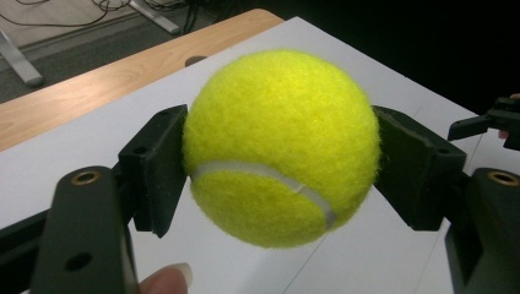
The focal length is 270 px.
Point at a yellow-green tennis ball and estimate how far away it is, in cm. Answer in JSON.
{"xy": [282, 131], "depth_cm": 6.0}
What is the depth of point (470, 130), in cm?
30.0
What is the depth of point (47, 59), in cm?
139.2
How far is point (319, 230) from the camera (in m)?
0.072
